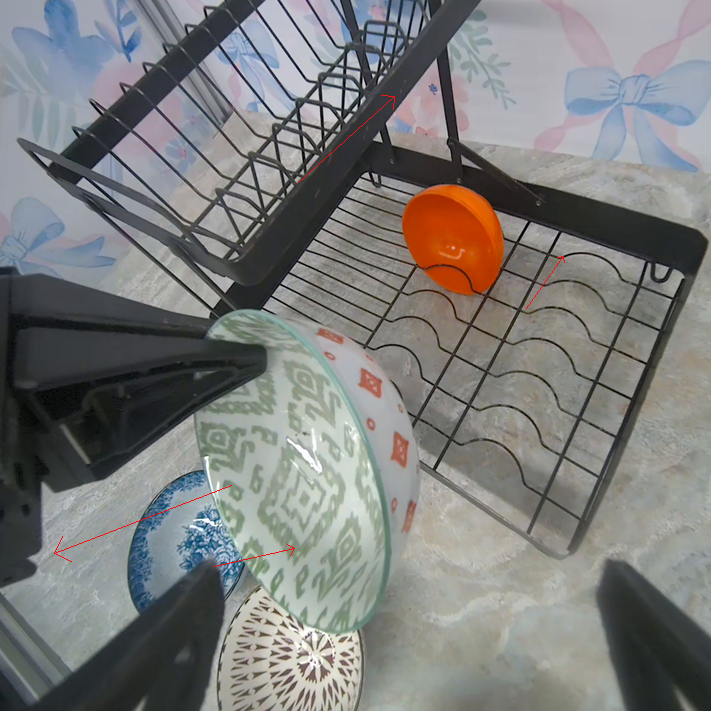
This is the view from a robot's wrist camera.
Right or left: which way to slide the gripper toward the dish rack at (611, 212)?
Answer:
right
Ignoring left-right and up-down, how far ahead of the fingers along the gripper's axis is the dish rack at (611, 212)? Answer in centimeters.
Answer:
33.0cm
